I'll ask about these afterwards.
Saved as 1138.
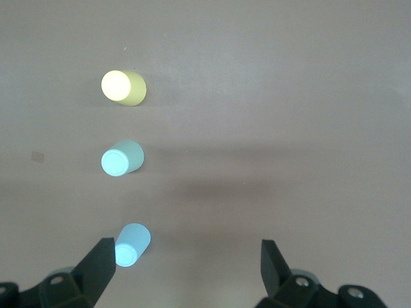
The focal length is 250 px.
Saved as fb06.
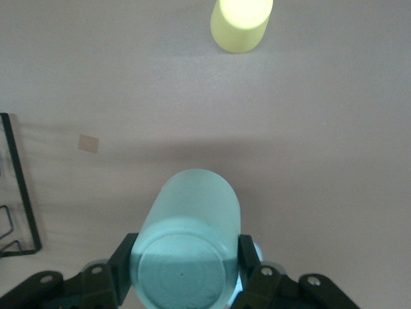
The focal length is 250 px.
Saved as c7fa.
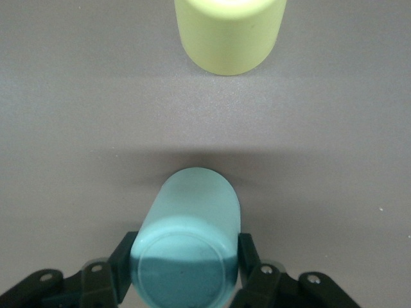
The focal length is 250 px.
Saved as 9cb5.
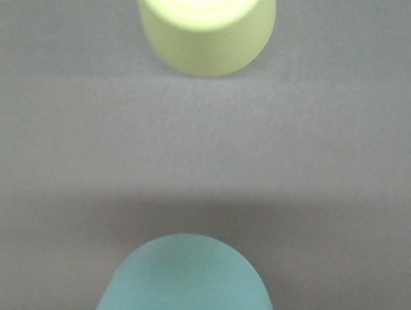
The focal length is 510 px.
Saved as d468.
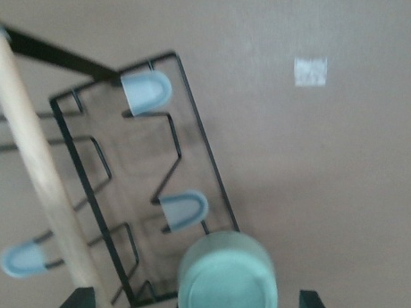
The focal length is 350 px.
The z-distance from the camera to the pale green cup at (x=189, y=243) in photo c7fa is 5 inches.
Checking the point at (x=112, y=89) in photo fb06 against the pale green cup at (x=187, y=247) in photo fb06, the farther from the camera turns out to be the point at (x=112, y=89) in photo fb06.
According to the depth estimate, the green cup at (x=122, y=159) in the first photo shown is 19 inches from the camera.
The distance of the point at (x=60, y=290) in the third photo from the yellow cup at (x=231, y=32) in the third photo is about 6 inches.
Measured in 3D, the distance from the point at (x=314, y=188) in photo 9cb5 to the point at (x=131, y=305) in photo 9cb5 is 7 inches.
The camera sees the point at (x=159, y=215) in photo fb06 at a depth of 5 inches.
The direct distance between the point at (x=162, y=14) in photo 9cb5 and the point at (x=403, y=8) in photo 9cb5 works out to 6 inches.
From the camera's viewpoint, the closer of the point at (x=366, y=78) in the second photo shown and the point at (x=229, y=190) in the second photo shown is the point at (x=229, y=190) in the second photo shown.
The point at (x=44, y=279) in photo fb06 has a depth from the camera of 4 inches.
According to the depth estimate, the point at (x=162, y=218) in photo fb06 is 5 inches from the camera.
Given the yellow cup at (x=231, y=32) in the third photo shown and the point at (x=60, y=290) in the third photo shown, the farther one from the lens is the yellow cup at (x=231, y=32) in the third photo shown.
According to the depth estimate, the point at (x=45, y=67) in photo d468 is 14 inches from the camera.
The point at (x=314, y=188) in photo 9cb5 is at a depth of 12 inches.
